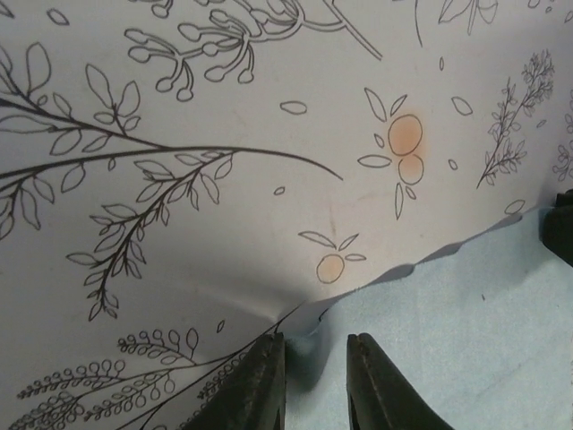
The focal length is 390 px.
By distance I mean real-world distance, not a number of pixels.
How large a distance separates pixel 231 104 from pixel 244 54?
0.011 meters

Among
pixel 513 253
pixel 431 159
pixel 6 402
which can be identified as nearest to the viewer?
pixel 6 402

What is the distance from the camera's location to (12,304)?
0.072 meters

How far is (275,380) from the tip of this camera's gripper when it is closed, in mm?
18

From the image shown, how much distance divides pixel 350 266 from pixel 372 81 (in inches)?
1.93

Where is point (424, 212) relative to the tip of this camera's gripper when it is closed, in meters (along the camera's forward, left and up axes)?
(0.019, -0.034, 0.035)

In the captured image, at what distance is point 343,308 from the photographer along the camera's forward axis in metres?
0.106

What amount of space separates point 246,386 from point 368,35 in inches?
3.34

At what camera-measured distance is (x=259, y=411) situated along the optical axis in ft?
0.204

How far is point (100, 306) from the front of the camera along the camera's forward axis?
0.079 m

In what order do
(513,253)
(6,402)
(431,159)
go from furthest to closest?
(513,253)
(431,159)
(6,402)

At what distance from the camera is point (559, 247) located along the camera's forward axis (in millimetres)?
136

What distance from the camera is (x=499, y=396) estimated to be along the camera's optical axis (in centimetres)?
14.6

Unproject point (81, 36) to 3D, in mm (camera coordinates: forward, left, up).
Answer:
(71, 36, 32)

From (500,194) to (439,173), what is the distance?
3.1 centimetres

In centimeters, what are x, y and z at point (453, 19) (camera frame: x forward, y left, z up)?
(10.8, -4.8, 5.6)

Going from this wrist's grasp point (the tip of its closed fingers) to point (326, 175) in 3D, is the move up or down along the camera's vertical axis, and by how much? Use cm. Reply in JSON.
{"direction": "up", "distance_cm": 4.4}

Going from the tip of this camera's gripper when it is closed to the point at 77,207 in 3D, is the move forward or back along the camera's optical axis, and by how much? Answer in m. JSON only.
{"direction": "back", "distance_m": 0.020}

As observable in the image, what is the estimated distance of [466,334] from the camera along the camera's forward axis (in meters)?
0.131

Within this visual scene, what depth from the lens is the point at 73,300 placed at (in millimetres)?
77

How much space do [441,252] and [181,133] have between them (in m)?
0.086

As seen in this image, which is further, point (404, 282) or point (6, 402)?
point (404, 282)

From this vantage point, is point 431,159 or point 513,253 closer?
point 431,159

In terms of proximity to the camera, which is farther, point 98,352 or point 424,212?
point 424,212

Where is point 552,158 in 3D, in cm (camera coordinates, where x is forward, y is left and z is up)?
(13.9, -10.0, 2.1)

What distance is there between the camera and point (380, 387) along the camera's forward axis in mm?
64

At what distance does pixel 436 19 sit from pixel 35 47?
96 mm
